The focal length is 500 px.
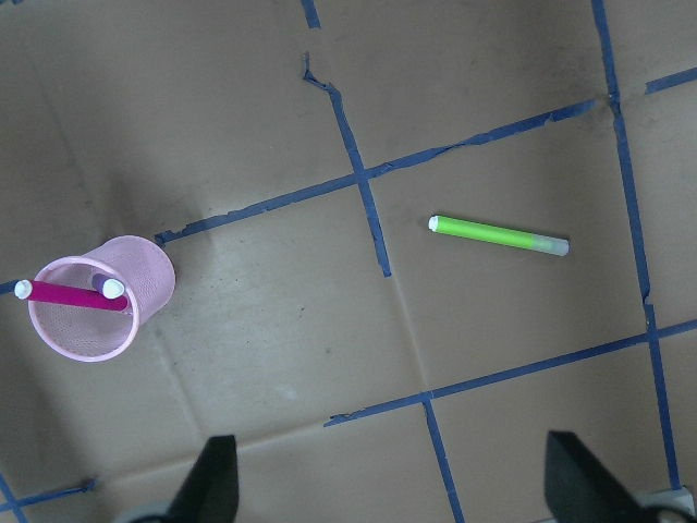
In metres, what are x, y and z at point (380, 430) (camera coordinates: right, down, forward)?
(0.028, 0.186, 0.541)

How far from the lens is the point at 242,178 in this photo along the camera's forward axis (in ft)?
1.55

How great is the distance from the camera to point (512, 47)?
1.447 feet

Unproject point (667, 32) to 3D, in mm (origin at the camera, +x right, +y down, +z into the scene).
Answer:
(273, -197, 436)

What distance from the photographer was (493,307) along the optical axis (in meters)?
0.50

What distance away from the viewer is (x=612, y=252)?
0.49 m

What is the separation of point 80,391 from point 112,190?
0.22 metres

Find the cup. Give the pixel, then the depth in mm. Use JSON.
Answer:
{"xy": [93, 320], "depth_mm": 462}

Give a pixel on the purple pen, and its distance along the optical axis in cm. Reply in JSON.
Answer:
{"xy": [110, 286], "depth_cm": 38.4}

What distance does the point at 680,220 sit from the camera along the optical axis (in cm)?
47.9

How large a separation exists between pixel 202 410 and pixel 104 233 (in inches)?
8.22

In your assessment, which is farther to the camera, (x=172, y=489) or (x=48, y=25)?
(x=172, y=489)

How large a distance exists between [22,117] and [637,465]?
0.72 meters

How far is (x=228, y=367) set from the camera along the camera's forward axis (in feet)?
1.72

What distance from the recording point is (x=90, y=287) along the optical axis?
1.529 ft

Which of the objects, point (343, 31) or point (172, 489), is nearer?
point (343, 31)

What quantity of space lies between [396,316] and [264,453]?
0.21 meters

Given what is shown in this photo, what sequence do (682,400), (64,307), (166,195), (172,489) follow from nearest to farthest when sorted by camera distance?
(64,307) < (166,195) < (682,400) < (172,489)

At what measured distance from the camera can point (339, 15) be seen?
0.44 meters

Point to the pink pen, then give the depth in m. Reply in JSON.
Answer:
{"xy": [71, 298], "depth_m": 0.412}
